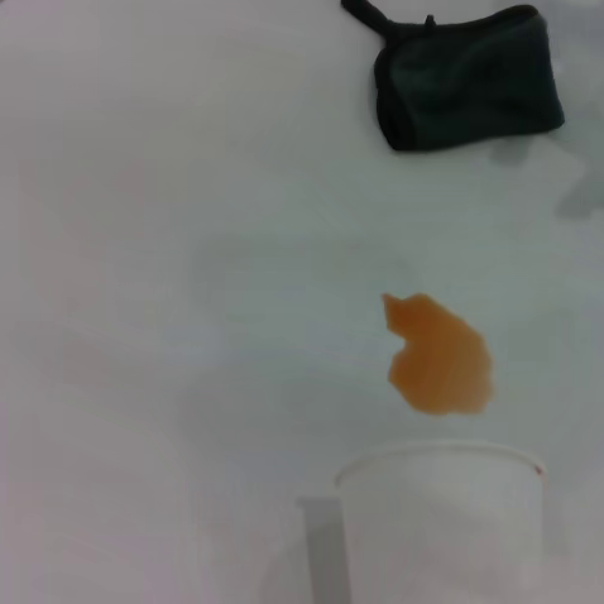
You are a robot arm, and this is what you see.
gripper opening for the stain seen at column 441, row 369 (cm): 4.4
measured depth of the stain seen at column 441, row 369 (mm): 348
